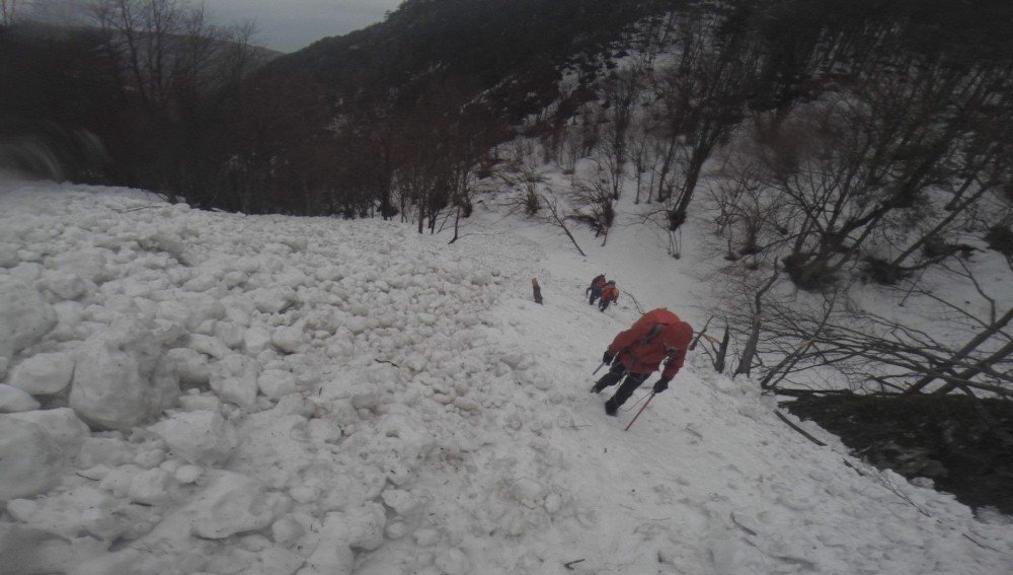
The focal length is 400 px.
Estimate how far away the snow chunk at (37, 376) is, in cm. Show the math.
Endpoints: (9, 375), (73, 373)
True size ≈ 35.6 cm
Size in pixels = √((73 − 9)² + (375 − 373)²) = 64 px
Distance from the camera = focal length × true size ÷ size in pixels = 400 × 35.6 ÷ 64 = 222.5 cm
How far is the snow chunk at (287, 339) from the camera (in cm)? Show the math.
Endpoints: (271, 339), (305, 339)
True size ≈ 31.9 cm
Size in pixels = 305 − 271 = 34 px
Distance from the camera = focal length × true size ÷ size in pixels = 400 × 31.9 ÷ 34 = 375.3 cm
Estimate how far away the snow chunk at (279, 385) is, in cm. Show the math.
Endpoints: (257, 385), (295, 385)
True size ≈ 30.7 cm
Size in pixels = 295 − 257 = 38 px
Distance from the camera = focal length × true size ÷ size in pixels = 400 × 30.7 ÷ 38 = 323.2 cm
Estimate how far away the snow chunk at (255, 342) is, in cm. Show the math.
Endpoints: (255, 325), (255, 355)
True size ≈ 27.3 cm
Size in pixels = 355 − 325 = 30 px
Distance from the camera = focal length × true size ÷ size in pixels = 400 × 27.3 ÷ 30 = 364.0 cm
